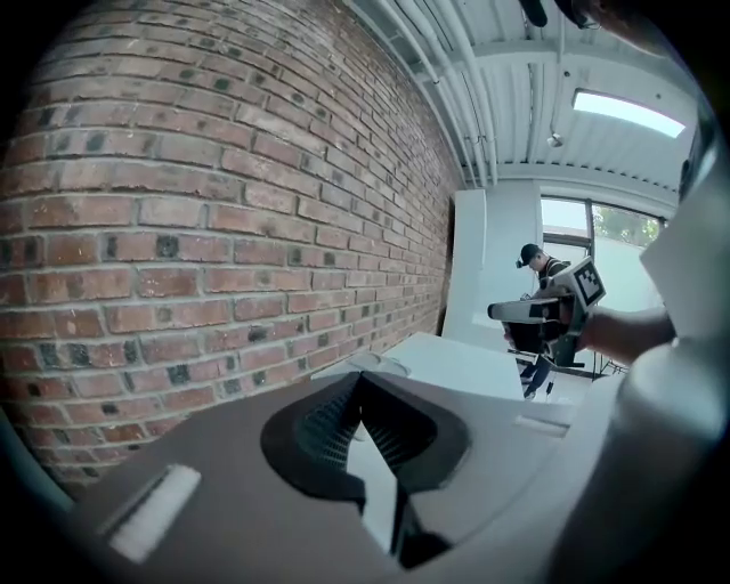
[request] Which is nearest the camera out of the surface at x=273, y=210 and the surface at x=457, y=159?
[reply] When the surface at x=273, y=210 and the surface at x=457, y=159 are compared by distance to the camera, the closer is the surface at x=273, y=210.
[request] Give me the range from the camera to the surface at x=383, y=319.
[reply] Along the camera's viewing axis, the surface at x=383, y=319 is 29.5 inches out.
[request] Using depth, how far is the surface at x=475, y=261 from the surface at x=373, y=357?
[reply] Measured in 3D, the distance from the surface at x=475, y=261 to the surface at x=373, y=357 is 49.9 inches.
